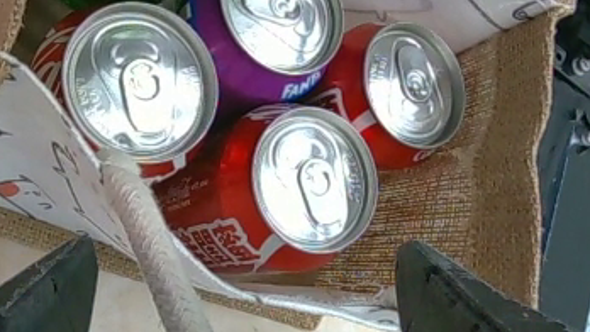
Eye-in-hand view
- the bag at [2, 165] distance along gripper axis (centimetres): 6
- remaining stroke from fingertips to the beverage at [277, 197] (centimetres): 6
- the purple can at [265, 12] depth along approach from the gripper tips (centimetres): 12
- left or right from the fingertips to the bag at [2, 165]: left
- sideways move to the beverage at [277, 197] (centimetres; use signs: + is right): 1
